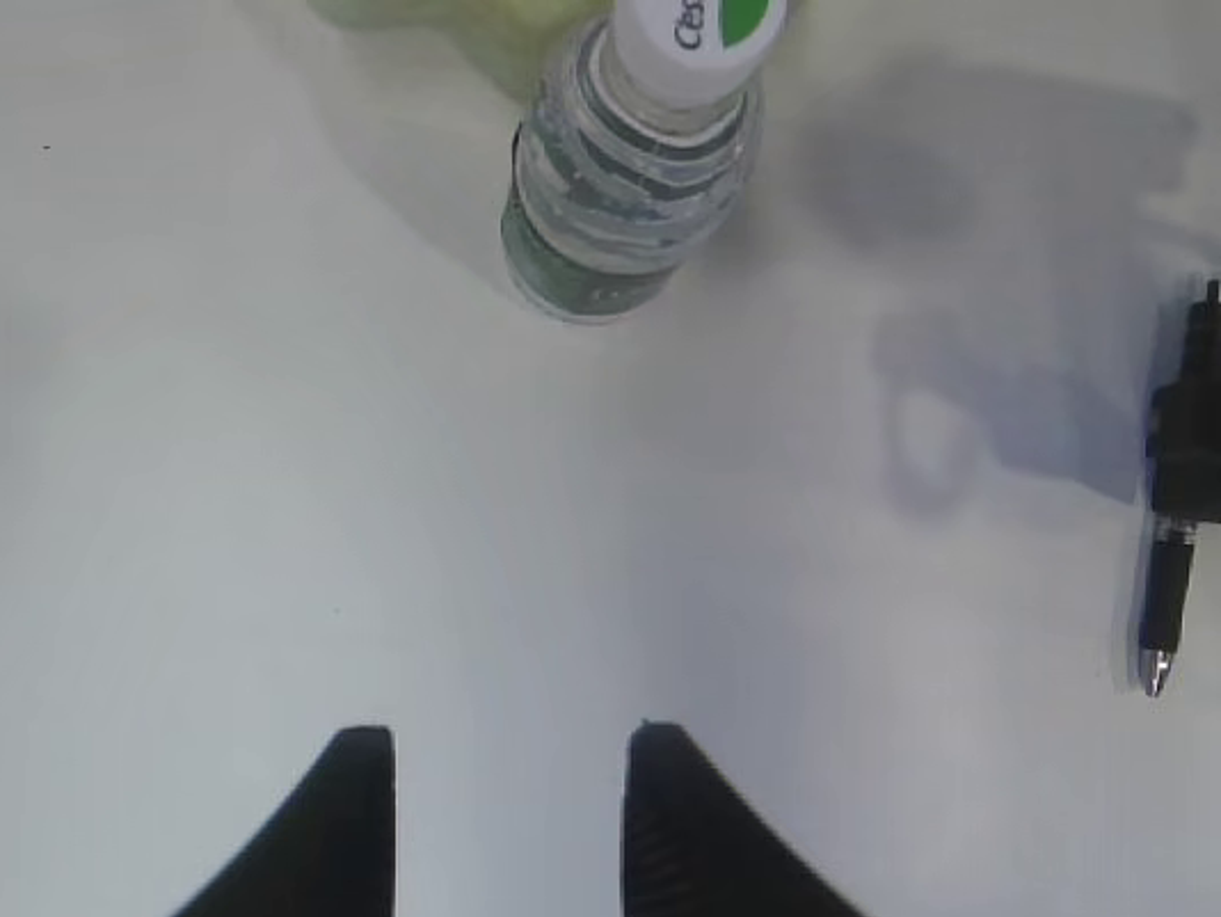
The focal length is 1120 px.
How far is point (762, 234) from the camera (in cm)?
39.8
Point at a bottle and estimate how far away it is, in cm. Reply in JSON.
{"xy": [639, 161], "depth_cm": 25.9}
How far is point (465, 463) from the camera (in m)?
0.39
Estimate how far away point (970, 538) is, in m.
0.40
